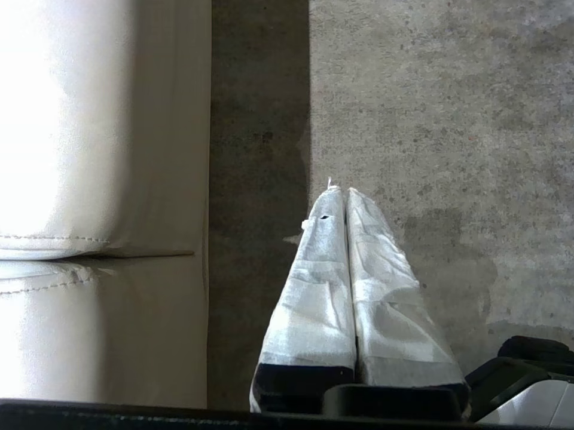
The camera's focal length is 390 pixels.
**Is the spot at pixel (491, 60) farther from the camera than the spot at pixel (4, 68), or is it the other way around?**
spot at pixel (491, 60)

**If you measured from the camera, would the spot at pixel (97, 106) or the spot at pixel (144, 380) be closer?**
spot at pixel (97, 106)

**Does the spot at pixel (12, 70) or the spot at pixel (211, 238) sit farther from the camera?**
spot at pixel (211, 238)

